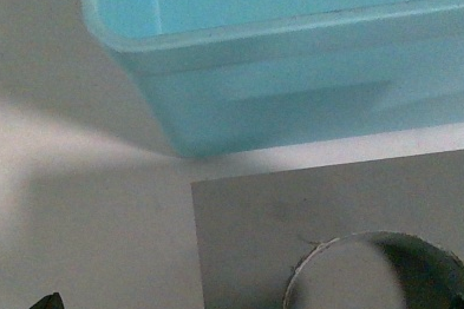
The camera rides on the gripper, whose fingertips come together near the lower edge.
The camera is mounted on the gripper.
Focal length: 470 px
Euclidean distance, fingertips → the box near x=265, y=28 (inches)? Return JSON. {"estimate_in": 2.5}
